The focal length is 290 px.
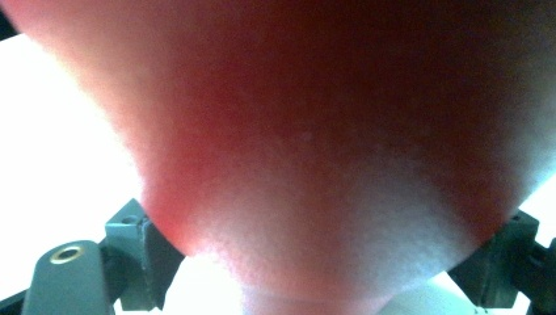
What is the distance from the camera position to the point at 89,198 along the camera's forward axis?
165 millimetres

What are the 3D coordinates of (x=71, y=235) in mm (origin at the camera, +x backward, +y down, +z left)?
(-143, 40, 104)

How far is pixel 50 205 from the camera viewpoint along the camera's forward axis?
0.532ft

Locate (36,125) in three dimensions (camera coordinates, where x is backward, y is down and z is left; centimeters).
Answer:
(-21.4, -2.4, 18.2)

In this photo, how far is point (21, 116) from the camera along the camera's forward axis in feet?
0.725

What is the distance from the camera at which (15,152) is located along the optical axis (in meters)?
0.193

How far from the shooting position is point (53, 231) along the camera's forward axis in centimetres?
15.0

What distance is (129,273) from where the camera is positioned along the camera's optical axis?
69mm

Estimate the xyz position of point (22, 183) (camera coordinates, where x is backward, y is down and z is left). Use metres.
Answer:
(-0.174, 0.016, 0.156)

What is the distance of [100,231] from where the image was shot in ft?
0.471

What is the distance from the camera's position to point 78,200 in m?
0.164

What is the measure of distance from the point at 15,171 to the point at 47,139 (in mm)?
30

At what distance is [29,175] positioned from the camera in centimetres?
17.8
